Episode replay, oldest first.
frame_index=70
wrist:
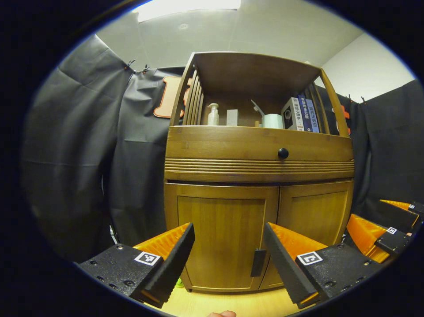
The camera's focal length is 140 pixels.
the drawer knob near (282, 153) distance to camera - 28.5 cm.
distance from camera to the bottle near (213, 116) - 58.5 cm.
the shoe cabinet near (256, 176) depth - 29.3 cm.
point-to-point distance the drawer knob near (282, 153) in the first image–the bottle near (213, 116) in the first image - 39.0 cm.
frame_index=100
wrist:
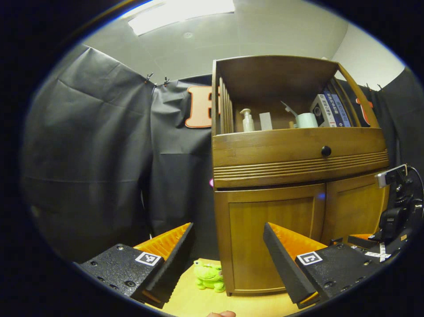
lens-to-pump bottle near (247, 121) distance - 58.2 cm.
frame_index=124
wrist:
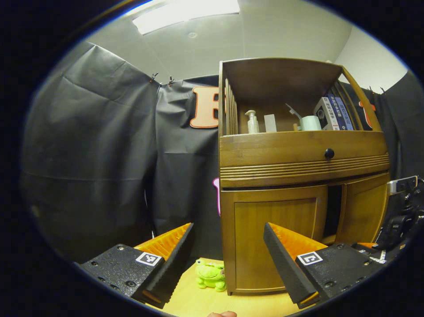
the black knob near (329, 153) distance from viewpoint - 24.8 cm.
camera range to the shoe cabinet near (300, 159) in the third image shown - 28.0 cm.
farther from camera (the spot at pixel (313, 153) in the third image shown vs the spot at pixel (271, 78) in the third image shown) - The spot at pixel (271, 78) in the third image shown.
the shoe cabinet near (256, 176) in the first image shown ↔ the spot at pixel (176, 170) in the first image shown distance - 17.8 cm.
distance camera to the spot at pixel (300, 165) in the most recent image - 27.8 cm.
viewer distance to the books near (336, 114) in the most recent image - 40.4 cm.
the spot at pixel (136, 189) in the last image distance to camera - 51.8 cm.
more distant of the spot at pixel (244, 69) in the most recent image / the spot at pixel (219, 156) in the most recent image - The spot at pixel (244, 69) in the most recent image.
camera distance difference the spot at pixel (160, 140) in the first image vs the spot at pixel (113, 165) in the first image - 12.9 cm.
